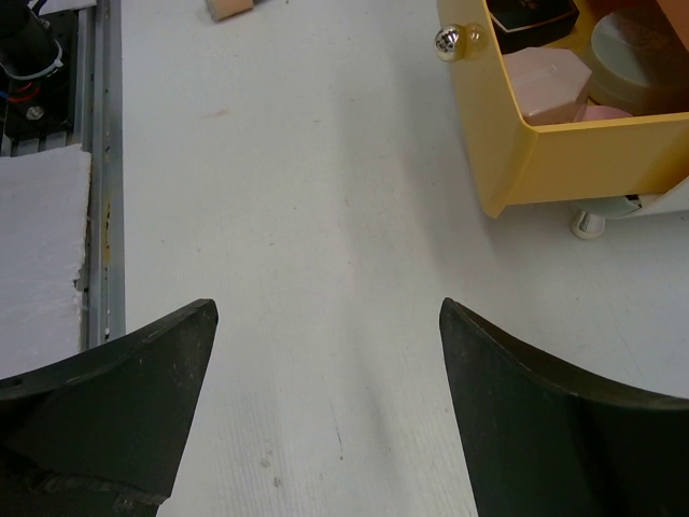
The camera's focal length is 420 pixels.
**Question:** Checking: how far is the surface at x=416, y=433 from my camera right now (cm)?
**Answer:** Roughly 30.3 cm.

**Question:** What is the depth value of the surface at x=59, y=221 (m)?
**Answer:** It's 0.401 m away.

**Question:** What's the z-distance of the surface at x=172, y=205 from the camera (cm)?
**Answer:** 40.1 cm or so.

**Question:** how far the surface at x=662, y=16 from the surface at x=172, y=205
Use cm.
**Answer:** 40.9 cm

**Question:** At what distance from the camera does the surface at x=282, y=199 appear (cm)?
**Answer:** The camera is 39.5 cm from the surface at x=282, y=199.

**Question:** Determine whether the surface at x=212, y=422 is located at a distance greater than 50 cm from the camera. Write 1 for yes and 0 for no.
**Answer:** 0

